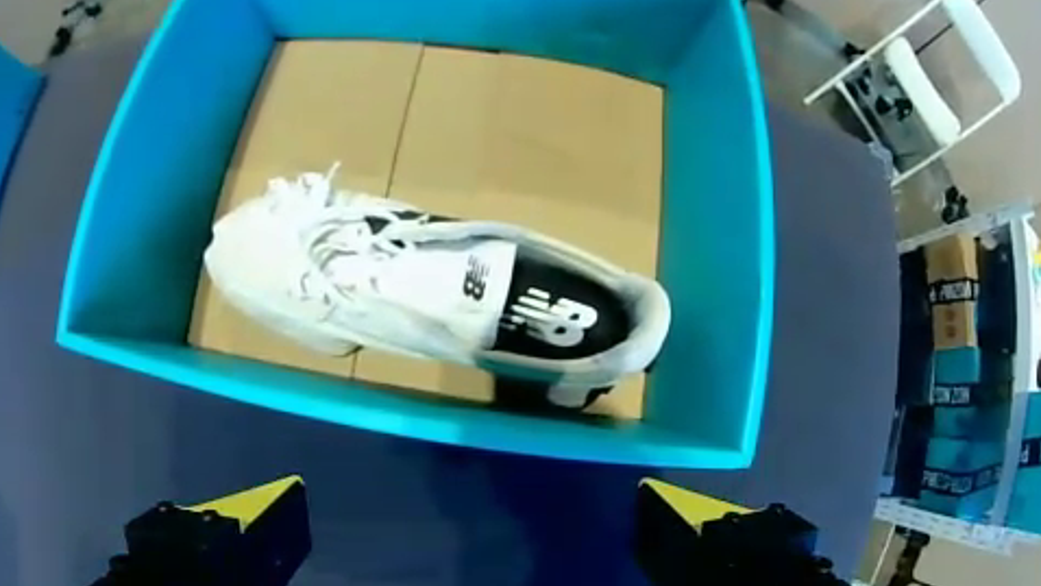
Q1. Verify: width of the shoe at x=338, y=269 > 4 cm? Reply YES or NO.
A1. YES.

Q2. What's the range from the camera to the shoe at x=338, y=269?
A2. Around 23.7 cm.

